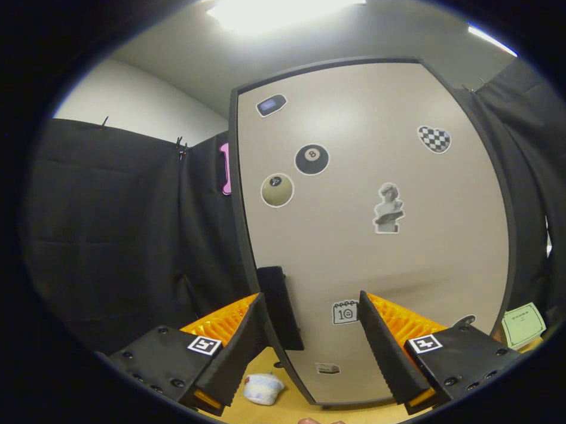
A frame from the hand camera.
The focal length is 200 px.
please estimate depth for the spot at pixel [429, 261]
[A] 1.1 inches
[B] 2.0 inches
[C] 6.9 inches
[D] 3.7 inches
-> [C] 6.9 inches
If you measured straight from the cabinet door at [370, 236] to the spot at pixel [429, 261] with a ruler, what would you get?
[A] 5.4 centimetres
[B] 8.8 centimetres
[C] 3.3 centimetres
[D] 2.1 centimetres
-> [B] 8.8 centimetres
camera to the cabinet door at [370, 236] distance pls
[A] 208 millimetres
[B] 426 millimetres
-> [A] 208 millimetres
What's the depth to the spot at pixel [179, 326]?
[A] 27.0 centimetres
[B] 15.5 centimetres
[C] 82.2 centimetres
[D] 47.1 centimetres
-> [C] 82.2 centimetres
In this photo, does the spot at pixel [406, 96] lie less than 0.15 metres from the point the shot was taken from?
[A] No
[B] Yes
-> [A] No
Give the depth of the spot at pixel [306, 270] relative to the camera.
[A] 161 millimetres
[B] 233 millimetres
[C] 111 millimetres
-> [B] 233 millimetres
